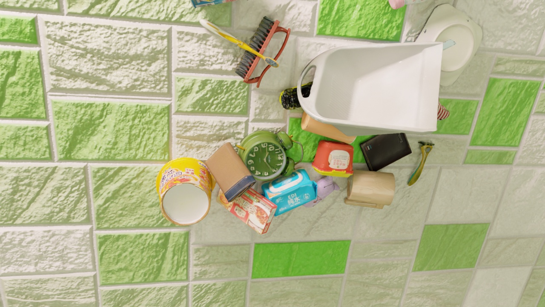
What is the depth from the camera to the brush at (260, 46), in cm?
82.9
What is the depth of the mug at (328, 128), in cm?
92.1
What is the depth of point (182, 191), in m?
0.840
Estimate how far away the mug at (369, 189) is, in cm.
100.9
